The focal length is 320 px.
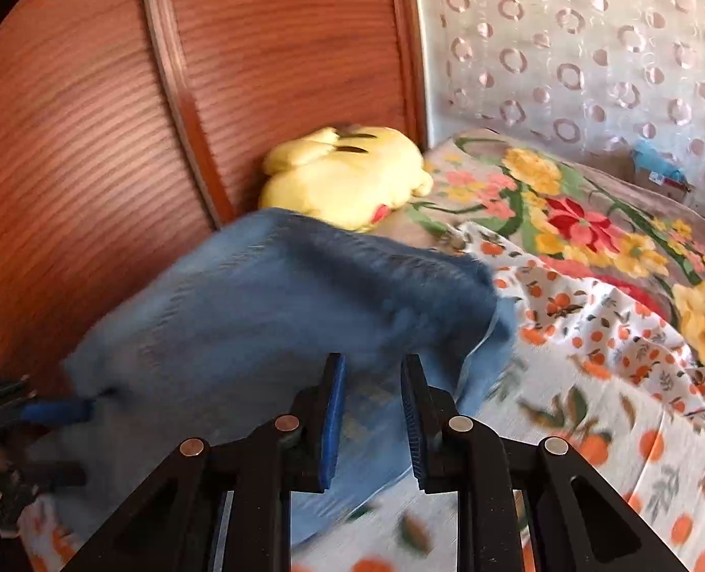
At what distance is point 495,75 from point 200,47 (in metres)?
1.566

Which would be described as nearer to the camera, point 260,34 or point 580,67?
point 260,34

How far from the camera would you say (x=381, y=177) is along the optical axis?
55.3cm

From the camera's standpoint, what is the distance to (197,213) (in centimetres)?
51.5

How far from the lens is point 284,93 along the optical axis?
51.5 centimetres

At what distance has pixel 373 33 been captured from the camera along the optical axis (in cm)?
58.9

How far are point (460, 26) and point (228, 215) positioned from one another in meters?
1.615

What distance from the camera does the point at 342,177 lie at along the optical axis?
1.690 ft

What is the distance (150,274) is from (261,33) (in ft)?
1.533

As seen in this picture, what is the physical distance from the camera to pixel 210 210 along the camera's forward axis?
522 mm

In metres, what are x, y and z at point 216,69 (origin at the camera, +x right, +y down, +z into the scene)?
(-0.228, -0.347, 0.395)

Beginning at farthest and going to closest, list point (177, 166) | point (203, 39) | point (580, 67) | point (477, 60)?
point (477, 60)
point (580, 67)
point (177, 166)
point (203, 39)

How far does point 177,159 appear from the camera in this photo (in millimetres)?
445

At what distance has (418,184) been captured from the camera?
1.997 ft

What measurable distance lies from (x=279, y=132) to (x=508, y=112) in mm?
1458

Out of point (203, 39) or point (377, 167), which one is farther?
point (377, 167)

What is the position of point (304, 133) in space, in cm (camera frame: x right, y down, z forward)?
(-10.1, -30.9, 59.5)

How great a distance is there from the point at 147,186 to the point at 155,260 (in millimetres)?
131

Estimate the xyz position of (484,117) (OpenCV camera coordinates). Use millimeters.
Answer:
(735, -965, 1521)

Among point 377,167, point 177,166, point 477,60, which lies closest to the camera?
point 177,166

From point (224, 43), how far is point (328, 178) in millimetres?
308

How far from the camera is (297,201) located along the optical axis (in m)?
0.486
